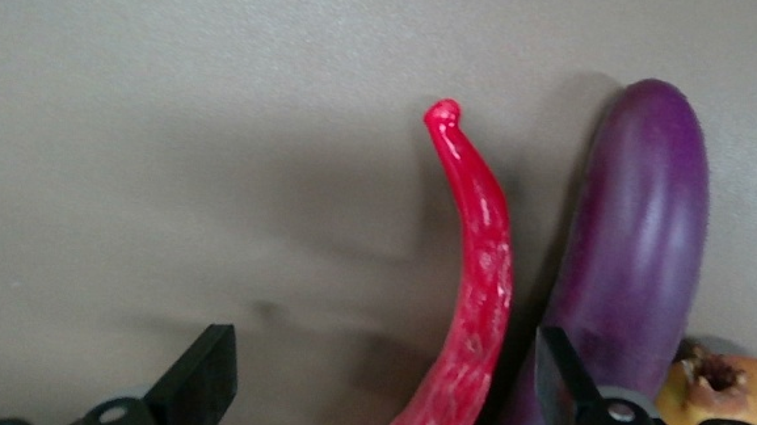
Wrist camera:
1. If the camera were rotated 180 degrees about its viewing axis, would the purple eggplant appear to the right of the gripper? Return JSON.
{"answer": "no"}
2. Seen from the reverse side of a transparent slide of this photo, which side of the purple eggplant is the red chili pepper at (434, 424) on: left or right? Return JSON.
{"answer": "right"}
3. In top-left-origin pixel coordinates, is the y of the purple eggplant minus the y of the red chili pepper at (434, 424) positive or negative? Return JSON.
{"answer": "negative"}
